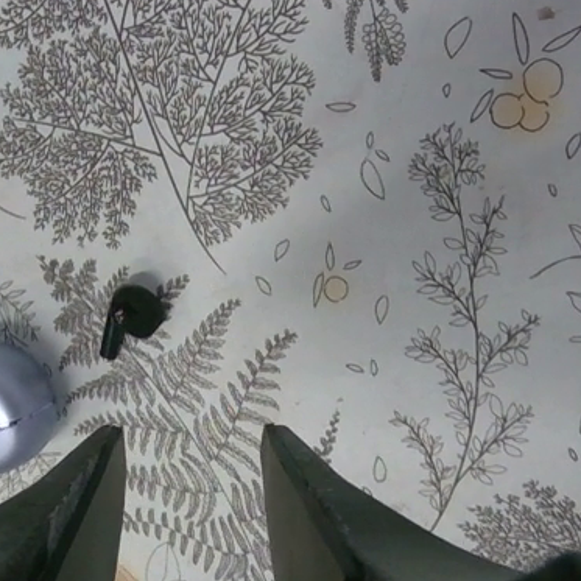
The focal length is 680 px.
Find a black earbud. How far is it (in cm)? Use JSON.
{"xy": [137, 312], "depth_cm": 21.4}
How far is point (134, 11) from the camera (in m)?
0.190
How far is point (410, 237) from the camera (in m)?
0.183
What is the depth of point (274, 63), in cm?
18.1
